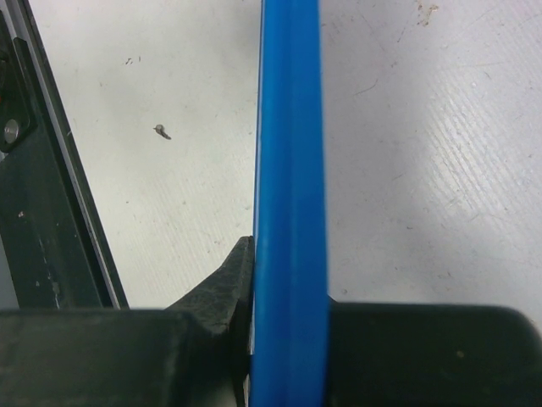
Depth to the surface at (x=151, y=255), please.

I'd estimate 13.9 in.

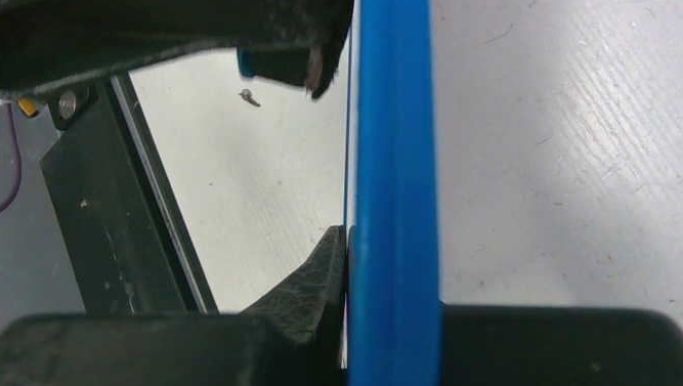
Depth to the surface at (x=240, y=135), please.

I'd estimate 14.2 in.

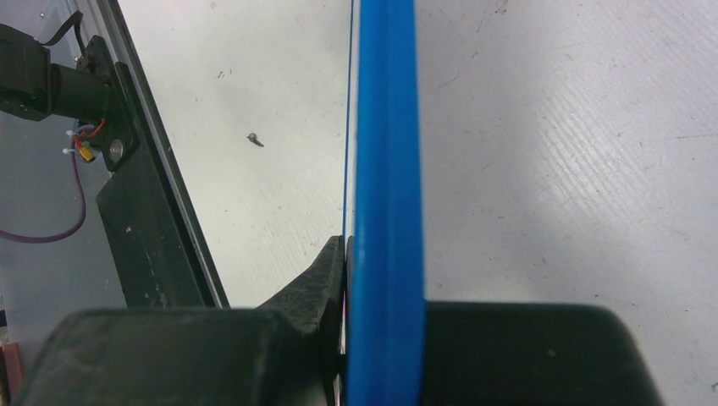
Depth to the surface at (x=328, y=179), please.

I'd estimate 12.5 in.

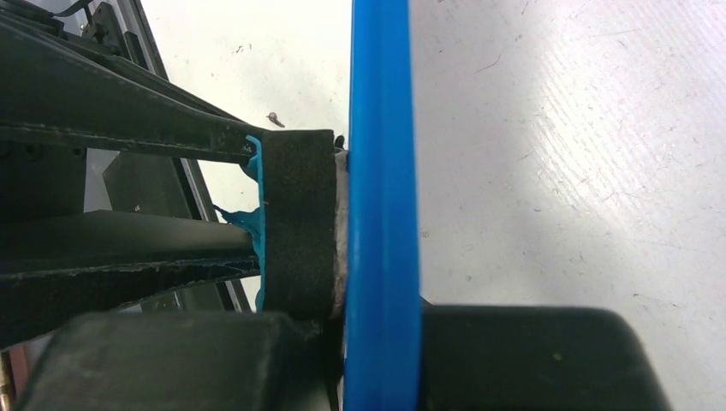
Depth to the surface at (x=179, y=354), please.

I'd estimate 1.3 in.

